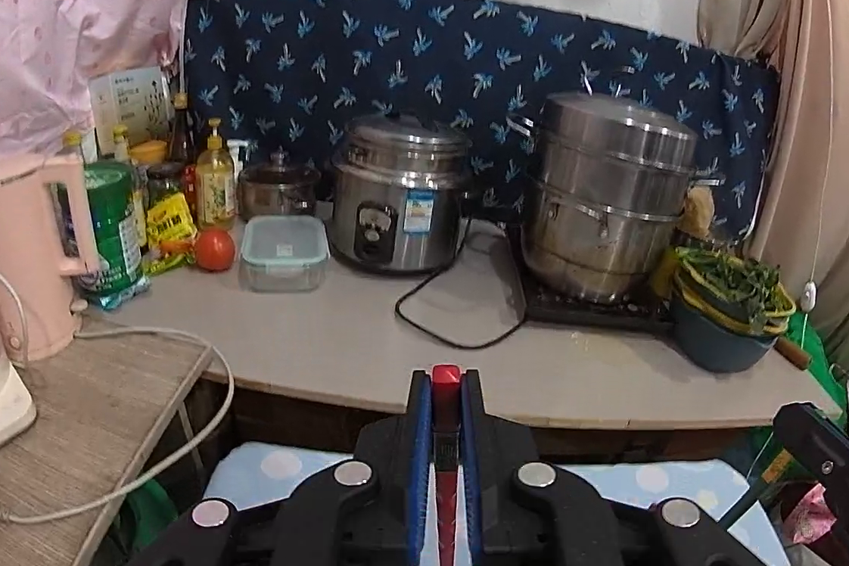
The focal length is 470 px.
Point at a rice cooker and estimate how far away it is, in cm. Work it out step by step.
Position in the image: (399, 201)
Endpoints: (334, 191), (462, 201)
Span in pixels = sqrt((462 - 334)^2 + (201 - 191)^2) = 128 px
Actual span ≈ 22.6 cm
Depth = focal length * actual span / span in pixels = 470 * 22.6 / 128 = 83.0 cm
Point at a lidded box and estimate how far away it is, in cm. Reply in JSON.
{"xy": [284, 250], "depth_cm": 73.0}
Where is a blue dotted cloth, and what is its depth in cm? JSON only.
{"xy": [263, 471], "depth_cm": 46.5}
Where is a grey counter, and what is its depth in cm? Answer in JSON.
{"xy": [368, 331], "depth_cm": 68.2}
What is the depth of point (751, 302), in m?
0.596
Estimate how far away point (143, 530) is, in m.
0.506
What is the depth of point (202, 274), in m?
0.743
